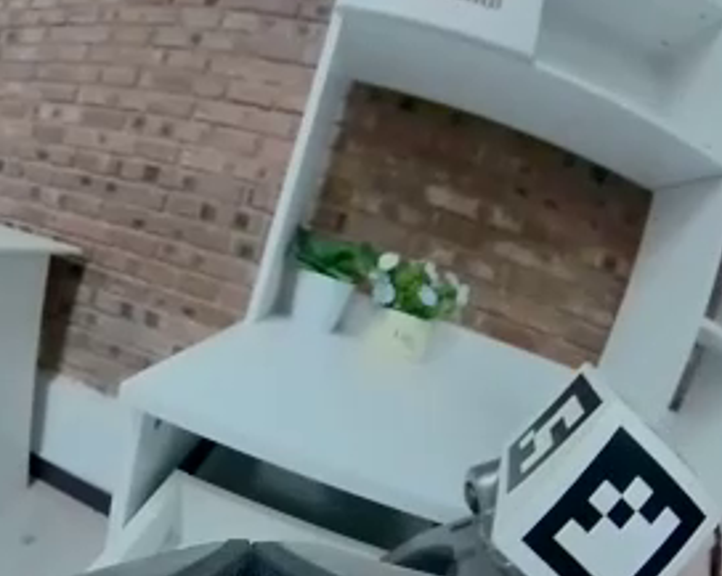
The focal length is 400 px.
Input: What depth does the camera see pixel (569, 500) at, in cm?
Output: 12.4 cm, roughly.
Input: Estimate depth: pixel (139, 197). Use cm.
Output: Maybe 88.0 cm.
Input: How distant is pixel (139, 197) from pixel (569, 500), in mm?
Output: They're about 1013 mm apart.
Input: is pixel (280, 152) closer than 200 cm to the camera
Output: yes
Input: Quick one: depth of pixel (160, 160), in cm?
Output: Maybe 87.6 cm.
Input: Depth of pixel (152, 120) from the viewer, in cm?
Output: Depth: 86.9 cm.
